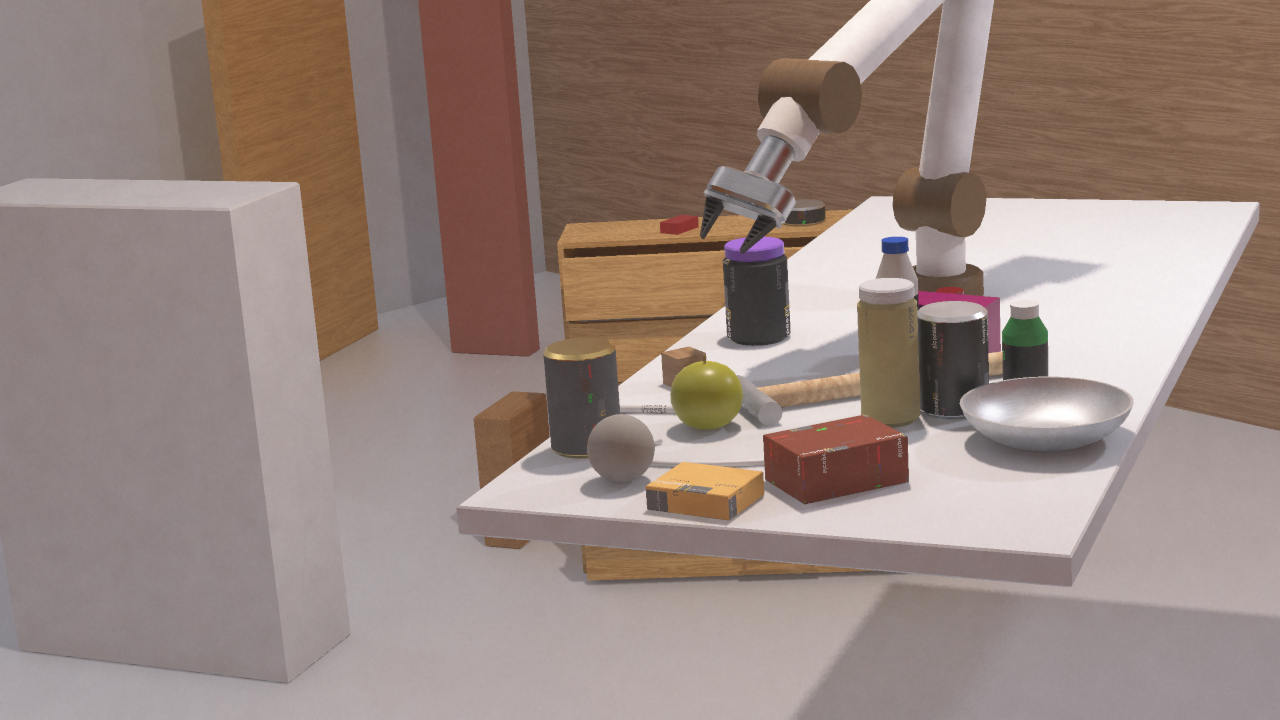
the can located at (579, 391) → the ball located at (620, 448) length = 0.11 m.
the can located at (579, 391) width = 0.07 m.
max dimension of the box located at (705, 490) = 0.11 m.
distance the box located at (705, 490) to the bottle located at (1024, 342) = 0.45 m.
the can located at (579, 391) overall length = 0.12 m.
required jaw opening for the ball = 0.06 m.
